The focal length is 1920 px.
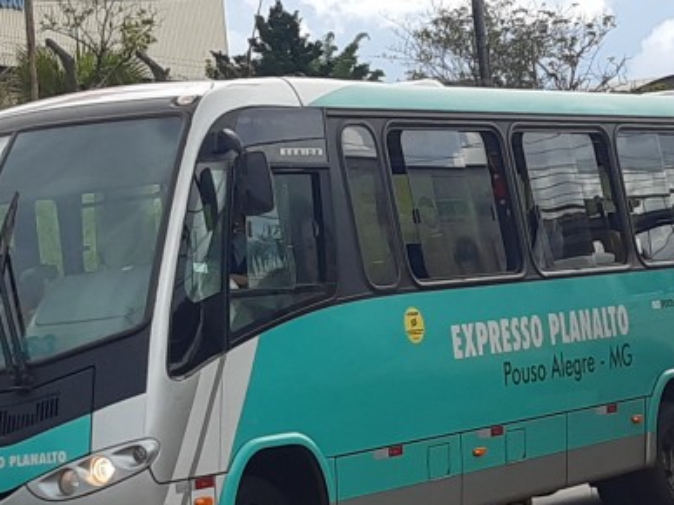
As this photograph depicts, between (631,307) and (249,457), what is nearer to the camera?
(249,457)

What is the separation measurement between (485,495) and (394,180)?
2048 millimetres

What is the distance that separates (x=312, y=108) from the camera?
11160 millimetres

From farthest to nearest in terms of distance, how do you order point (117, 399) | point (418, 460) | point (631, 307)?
1. point (631, 307)
2. point (418, 460)
3. point (117, 399)

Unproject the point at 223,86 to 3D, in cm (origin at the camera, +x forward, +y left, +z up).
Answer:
(1047, 62, 91)

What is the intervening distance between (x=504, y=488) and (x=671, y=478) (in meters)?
2.56

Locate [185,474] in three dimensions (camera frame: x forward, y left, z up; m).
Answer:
(9.47, 0.75, -1.10)

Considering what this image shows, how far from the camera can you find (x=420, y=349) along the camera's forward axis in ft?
37.6

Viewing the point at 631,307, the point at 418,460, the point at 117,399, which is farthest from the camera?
the point at 631,307

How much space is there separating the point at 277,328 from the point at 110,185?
1.20 meters

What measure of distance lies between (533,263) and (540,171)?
0.77 meters

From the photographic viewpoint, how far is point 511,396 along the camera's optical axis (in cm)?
1226

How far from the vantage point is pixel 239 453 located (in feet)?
32.4

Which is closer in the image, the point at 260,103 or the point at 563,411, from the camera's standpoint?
the point at 260,103

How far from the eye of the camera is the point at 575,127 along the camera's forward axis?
13.8 m

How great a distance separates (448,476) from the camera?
11.6 metres

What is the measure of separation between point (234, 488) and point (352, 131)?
261cm

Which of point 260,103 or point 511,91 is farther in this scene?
point 511,91

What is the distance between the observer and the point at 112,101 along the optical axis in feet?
34.1

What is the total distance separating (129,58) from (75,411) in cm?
1839

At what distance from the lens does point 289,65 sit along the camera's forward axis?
44.7m

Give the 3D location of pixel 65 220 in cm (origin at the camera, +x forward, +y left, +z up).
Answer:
(993, 141, 17)

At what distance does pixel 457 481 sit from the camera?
11.7 meters
